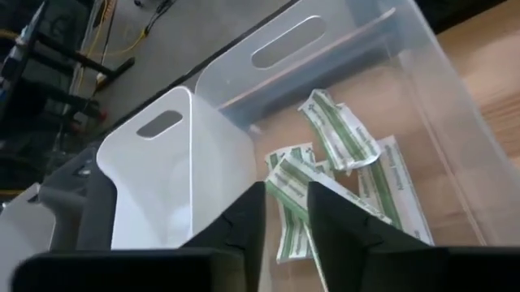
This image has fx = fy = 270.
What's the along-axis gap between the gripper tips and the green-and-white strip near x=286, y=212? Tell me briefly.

About 7.7 cm, forward only.

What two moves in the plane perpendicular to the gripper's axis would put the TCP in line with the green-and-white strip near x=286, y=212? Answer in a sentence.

Move the gripper 0.5 cm right and 6.3 cm down.

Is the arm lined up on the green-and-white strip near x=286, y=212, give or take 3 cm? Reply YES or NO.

NO

